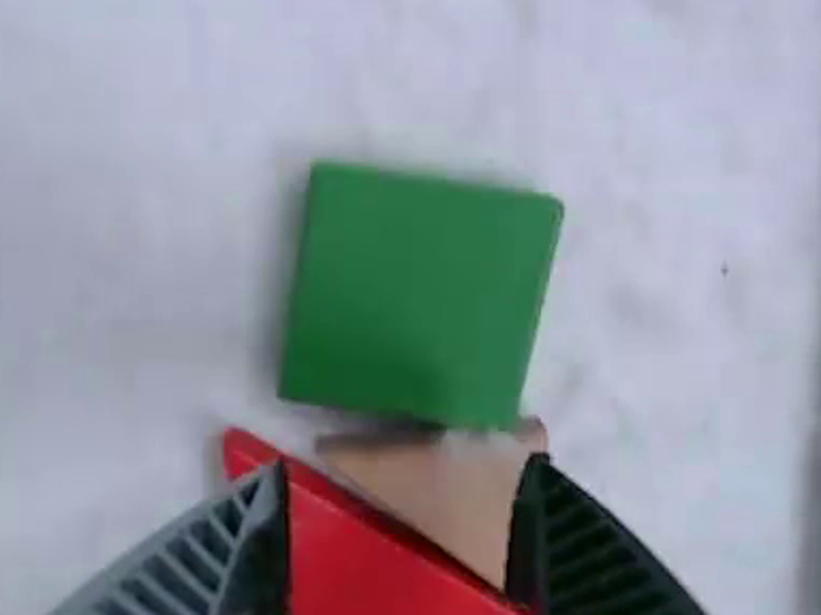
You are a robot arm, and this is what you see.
Looking through the camera, the green square at x=420, y=295 is about 13 cm away.
The green square at x=420, y=295 measures 4 cm across.
